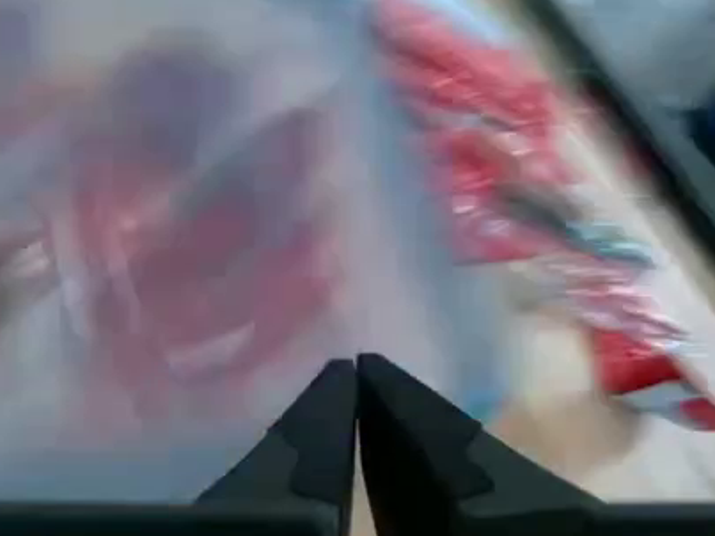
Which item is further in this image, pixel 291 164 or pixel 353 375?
pixel 291 164

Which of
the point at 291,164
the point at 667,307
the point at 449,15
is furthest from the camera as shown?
the point at 449,15

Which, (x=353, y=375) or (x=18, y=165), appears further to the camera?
(x=18, y=165)

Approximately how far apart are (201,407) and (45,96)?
14.8cm

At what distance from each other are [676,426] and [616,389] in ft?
0.144

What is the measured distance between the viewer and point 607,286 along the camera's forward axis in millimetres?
342

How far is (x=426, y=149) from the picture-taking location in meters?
0.334

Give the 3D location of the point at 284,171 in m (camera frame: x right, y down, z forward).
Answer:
(-0.035, -0.046, 0.275)

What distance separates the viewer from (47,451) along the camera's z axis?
6.47 inches

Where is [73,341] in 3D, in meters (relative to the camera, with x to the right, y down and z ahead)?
(-0.096, 0.025, 0.186)

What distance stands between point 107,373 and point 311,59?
22.0cm

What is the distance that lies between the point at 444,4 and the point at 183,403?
1.222 ft

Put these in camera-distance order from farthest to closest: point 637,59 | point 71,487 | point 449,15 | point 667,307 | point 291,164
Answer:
point 637,59, point 449,15, point 667,307, point 291,164, point 71,487

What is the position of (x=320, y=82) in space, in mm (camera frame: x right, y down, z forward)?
(-22, -103, 323)

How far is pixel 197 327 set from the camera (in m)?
0.211

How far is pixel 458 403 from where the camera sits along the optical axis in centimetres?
25.1

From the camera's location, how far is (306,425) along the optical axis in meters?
0.073

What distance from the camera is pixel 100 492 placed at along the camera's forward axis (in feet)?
0.542

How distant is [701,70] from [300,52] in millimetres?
3635

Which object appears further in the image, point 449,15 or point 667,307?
point 449,15

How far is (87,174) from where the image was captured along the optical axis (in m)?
0.222

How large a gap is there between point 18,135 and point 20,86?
1.08 inches

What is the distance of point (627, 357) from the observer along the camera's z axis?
0.315 m
